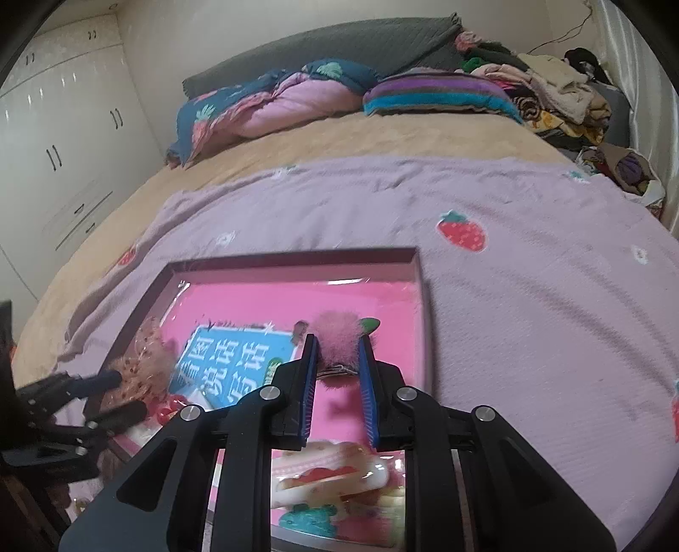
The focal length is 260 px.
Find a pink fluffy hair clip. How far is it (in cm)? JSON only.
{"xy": [338, 332], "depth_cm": 12.7}
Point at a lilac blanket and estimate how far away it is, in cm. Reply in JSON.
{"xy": [552, 278], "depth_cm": 18.1}
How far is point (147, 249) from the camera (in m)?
0.40
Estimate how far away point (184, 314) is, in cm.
26.3
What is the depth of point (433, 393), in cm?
15.2
